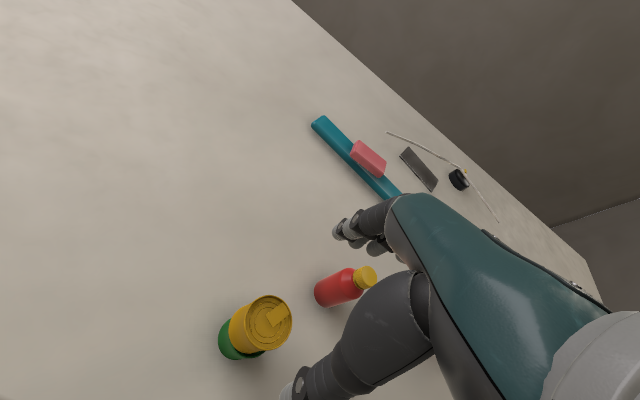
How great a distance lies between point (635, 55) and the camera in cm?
168.9

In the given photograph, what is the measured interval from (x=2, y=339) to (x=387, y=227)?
0.354 meters

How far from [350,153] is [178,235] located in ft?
1.241

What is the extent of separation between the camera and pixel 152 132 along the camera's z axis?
407 mm

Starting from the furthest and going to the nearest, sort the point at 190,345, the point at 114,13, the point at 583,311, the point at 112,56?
the point at 114,13 → the point at 112,56 → the point at 190,345 → the point at 583,311

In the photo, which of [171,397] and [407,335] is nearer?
[407,335]

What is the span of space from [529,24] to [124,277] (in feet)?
8.111

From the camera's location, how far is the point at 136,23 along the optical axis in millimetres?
490

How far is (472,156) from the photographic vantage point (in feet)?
8.148

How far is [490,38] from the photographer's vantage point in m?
1.860

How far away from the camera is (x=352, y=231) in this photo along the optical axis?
0.186 meters

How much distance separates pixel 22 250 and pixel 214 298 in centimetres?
19.7

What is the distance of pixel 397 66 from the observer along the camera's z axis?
2168 mm

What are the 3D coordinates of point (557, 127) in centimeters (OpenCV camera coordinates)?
(185.8, -56.7, 210.0)

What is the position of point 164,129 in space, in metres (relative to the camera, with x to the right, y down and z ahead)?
(-0.243, -0.110, 0.420)

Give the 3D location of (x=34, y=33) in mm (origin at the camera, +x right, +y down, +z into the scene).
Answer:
(-408, -238, 384)

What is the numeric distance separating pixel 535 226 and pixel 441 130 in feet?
5.062

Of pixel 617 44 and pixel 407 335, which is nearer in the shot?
pixel 407 335

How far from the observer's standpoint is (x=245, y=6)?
0.711 m

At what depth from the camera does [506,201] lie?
1.033 m

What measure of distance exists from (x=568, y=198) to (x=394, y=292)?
3273 mm

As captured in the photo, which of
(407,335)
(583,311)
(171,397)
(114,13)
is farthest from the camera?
(114,13)

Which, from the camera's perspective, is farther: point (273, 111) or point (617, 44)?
point (617, 44)
